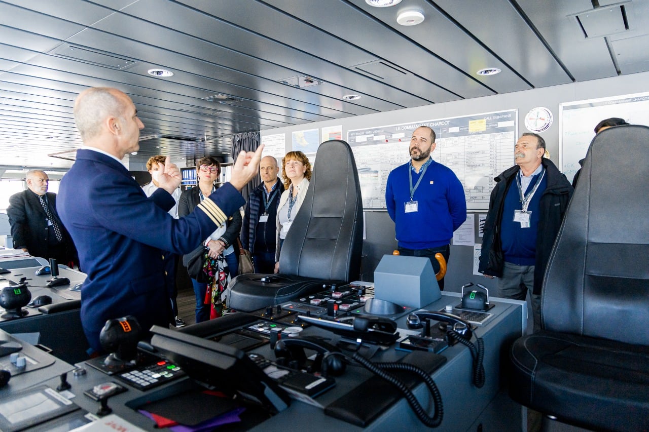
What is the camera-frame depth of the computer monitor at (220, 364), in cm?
75.5
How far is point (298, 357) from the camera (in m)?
0.950
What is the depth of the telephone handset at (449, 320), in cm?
122.5
